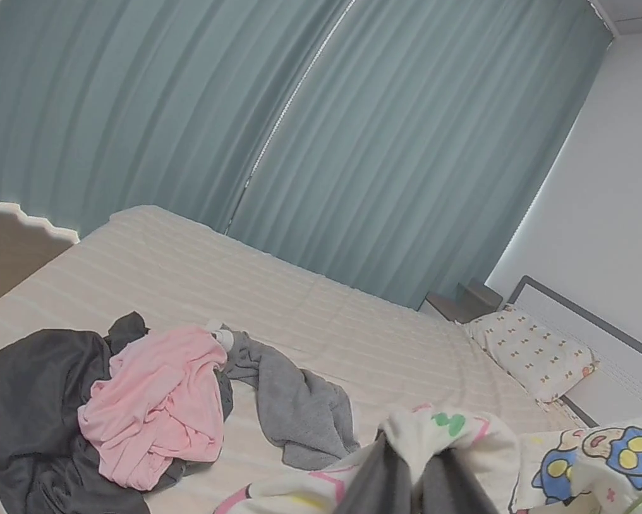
What distance separates the spot at pixel (378, 115) from the camera? (Unit: meters) Answer: 1.59 meters
Tell me which of the spot at pixel (524, 29) and the spot at pixel (500, 370) is more distant from the lens. Answer: the spot at pixel (524, 29)
What is the distance between the camera and the spot at pixel (376, 27)? (Unit: meters) Answer: 1.43 meters
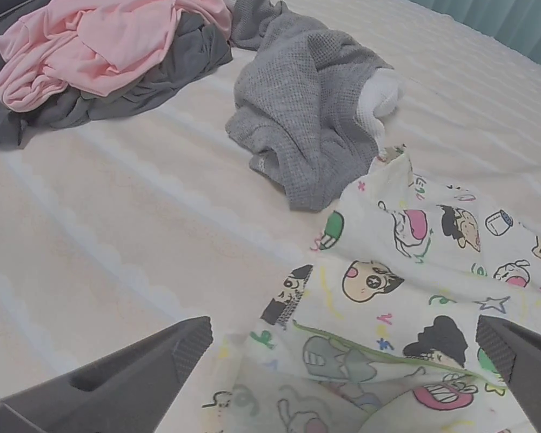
What distance separates the spot at pixel (287, 105) from the camera? (Unit: meters) Answer: 0.21 meters
Tell me which of the spot at pixel (285, 263) and the spot at pixel (145, 326) is more distant from the lens. Answer: the spot at pixel (285, 263)
What is the distance between the camera and the spot at pixel (460, 208)? (Unit: meters) Answer: 0.21 meters
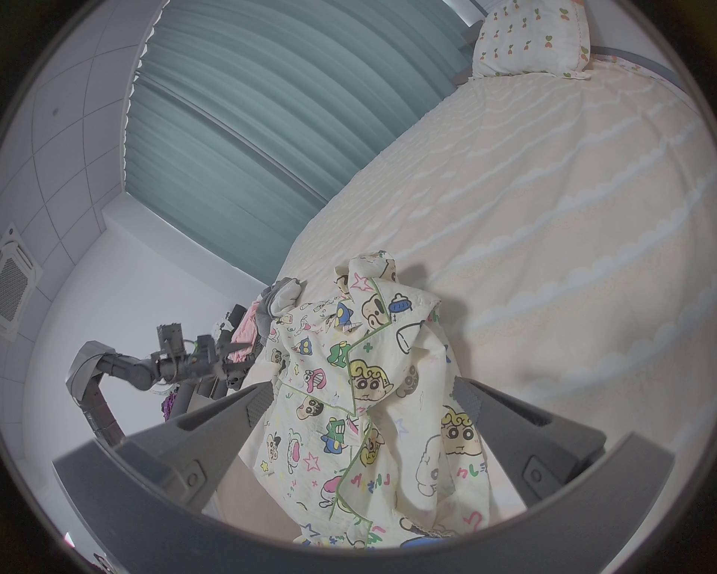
What distance separates the spot at pixel (291, 150) from the camera? (Unit: meters) Answer: 1.25 meters
Tell me which of the spot at pixel (524, 357) and the spot at pixel (511, 430) is more distant from the lens. Answer: the spot at pixel (524, 357)
What is the distance between the camera and the spot at pixel (478, 179)? (Unit: meters) Answer: 0.25 meters
